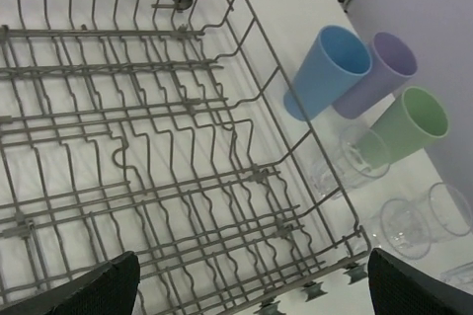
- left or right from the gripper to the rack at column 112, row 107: left
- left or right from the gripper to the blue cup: right
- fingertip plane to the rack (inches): 13.0
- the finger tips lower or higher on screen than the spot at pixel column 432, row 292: higher
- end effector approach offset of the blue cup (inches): 15.3
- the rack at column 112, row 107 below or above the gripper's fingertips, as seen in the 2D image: above
